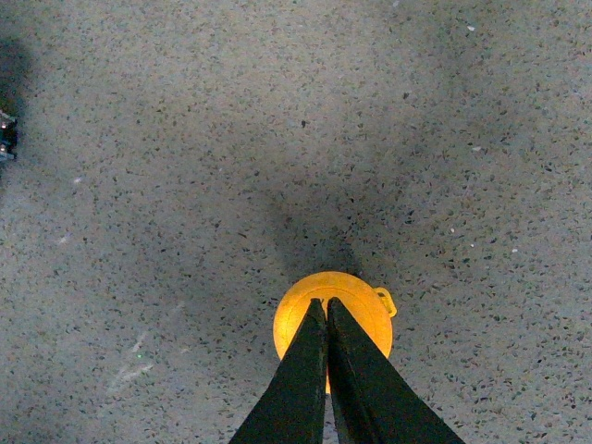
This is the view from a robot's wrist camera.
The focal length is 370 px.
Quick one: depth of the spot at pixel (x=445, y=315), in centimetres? 17.4 cm from the camera.
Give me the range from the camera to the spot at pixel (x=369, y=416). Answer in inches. Somewhere near 2.4 in.
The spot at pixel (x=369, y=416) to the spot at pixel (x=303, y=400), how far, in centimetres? My estimate is 1.1 cm.
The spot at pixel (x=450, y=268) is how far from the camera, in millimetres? The camera is 176 mm from the spot at pixel (x=450, y=268).
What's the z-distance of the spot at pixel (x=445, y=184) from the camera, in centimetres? Roughly 18.2 cm from the viewpoint.
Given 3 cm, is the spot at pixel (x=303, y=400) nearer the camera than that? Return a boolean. False
